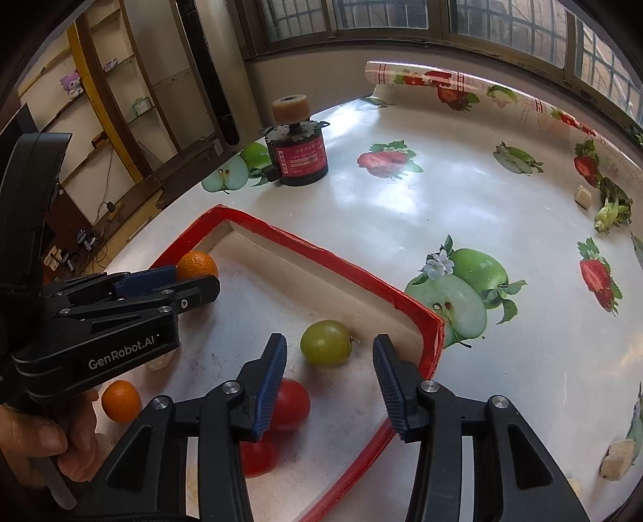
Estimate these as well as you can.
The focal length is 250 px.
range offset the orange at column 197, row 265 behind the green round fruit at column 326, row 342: 0.029 m
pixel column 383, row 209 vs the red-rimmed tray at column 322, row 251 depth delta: 0.058 m
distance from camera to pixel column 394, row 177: 0.231 m
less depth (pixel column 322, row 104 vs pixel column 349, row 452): pixel column 349, row 452
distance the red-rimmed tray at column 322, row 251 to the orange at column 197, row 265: 0.087 m
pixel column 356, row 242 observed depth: 0.190 m
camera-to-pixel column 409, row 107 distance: 0.337 m
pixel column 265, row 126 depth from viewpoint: 1.754 m
